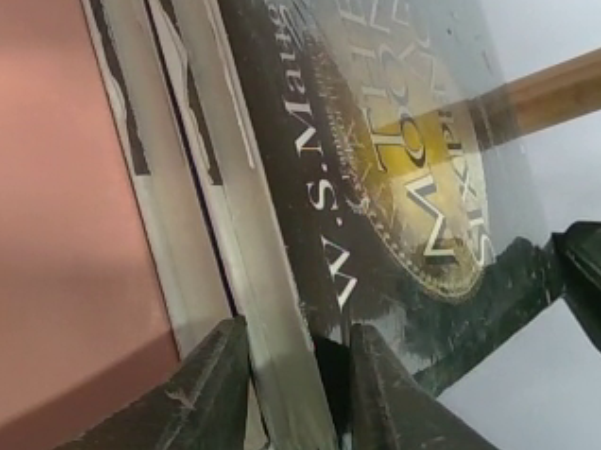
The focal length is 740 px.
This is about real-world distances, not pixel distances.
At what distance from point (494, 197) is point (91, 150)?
0.173 metres

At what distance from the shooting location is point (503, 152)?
32.3cm

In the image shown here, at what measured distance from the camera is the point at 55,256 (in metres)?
0.142

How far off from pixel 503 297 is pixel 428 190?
63 millimetres

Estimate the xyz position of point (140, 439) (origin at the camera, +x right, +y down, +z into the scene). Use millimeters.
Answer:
(-19, 25, 86)

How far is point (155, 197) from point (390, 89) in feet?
0.311

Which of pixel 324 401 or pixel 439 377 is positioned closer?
pixel 324 401

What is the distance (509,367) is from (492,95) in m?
0.452

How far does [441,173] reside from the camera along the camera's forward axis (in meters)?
0.240

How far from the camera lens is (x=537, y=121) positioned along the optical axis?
384 millimetres

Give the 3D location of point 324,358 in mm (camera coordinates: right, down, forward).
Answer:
(5, 26, 146)

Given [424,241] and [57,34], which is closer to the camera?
[57,34]

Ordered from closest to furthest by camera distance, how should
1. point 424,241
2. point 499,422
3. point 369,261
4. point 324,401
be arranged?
point 324,401, point 369,261, point 424,241, point 499,422

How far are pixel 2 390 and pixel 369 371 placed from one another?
0.062 meters

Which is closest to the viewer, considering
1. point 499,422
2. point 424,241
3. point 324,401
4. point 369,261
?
point 324,401

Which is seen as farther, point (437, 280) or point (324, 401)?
point (437, 280)

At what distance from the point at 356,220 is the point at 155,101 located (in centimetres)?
5.4

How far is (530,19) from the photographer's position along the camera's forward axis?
64.9 cm

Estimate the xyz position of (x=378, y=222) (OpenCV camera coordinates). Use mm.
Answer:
(20, -1, 187)

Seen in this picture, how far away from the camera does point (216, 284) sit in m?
0.149

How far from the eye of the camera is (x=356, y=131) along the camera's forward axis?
7.55 inches

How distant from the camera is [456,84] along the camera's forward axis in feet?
0.942

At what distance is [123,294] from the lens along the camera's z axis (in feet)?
0.501
